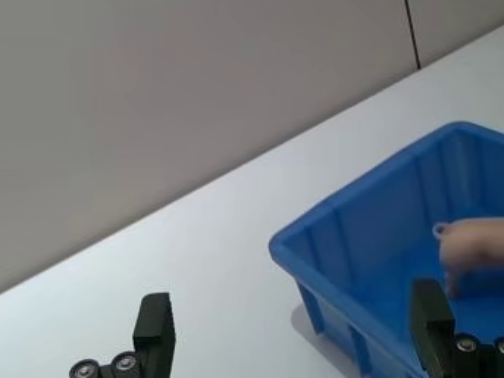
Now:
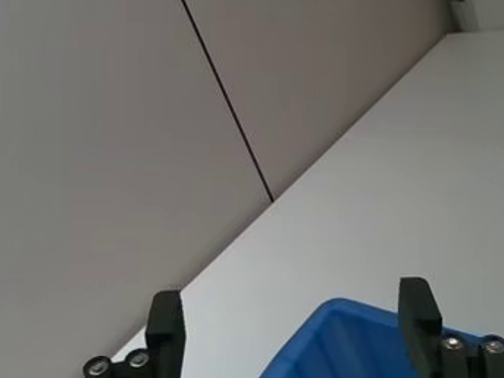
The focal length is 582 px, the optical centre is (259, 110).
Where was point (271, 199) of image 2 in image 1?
[418, 66]
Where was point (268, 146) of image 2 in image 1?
[427, 17]
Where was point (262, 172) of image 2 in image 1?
[415, 41]
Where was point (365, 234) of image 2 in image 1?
[501, 104]
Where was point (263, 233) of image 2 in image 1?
[406, 91]
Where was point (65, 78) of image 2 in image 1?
out of view
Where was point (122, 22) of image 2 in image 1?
out of view
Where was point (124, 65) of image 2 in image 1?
out of view
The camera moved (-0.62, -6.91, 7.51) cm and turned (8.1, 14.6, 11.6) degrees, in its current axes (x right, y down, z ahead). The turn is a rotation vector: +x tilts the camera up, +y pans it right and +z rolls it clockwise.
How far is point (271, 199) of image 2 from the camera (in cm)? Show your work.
In image 1: (418, 66)
Lens distortion: small
With the camera's turn undone = (418, 66) rotated by (-8.1, -14.6, -11.6) degrees = (263, 133)
Disparity in y = 133 - 199 = -66 px
Pixels from centre = 133 - 110 = 23 px
Depth = (focal length × move down - pixels from centre × move ahead) / disparity = (582 × (-6.91) - 23 × 7.51) / (-66) = (-4021.62 - 172.73) / (-66) = -4194.35 / (-66) = 63.6 cm
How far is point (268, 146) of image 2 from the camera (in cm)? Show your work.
In image 1: (427, 17)
Lens distortion: small
With the camera's turn undone = (427, 17) rotated by (-8.1, -14.6, -11.6) degrees = (261, 86)
Disparity in y = 86 - 146 = -60 px
Pixels from centre = 86 - 110 = -24 px
Depth = (focal length × move down - pixels from centre × move ahead) / disparity = (582 × (-6.91) - (-24) × 7.51) / (-60) = (-4021.62 - (-180.24)) / (-60) = -3841.38 / (-60) = 64.0 cm
